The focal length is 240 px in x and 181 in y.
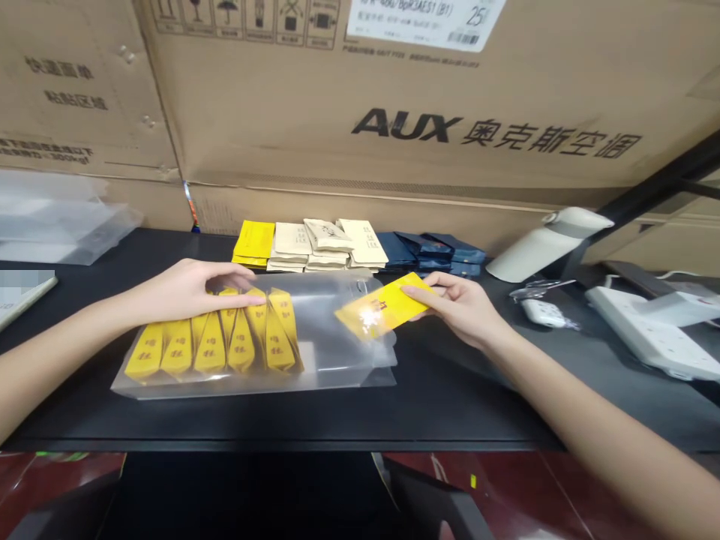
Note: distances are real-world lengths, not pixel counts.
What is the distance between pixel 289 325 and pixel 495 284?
450 millimetres

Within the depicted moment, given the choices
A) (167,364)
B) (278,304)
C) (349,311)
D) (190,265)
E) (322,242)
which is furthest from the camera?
(322,242)

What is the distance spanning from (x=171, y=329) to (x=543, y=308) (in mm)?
520

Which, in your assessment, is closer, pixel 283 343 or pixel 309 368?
pixel 283 343

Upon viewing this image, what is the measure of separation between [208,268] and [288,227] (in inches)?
8.33

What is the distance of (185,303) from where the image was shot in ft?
0.627

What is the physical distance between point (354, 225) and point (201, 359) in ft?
1.105

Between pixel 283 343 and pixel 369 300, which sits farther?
pixel 369 300

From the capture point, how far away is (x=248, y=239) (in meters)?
0.358

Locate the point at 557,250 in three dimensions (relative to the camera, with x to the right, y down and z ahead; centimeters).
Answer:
(30.5, -4.1, 47.0)

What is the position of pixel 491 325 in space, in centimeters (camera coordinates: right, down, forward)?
(13.0, 7.6, 28.5)

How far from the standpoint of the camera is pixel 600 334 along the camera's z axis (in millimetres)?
471

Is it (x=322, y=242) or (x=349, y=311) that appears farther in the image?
(x=322, y=242)

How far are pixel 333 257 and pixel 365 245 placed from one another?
0.069m

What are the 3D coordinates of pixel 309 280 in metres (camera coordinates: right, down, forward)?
(-0.060, 0.017, 0.274)

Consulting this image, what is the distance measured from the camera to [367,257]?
1.215 feet

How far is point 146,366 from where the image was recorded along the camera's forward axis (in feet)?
0.510

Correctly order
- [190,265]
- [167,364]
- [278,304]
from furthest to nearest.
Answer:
[278,304]
[190,265]
[167,364]

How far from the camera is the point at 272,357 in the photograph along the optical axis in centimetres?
19.7

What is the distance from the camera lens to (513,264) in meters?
0.496

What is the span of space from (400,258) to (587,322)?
0.341 metres

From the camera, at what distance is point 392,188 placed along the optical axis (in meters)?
0.399

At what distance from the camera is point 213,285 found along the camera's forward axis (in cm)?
24.4
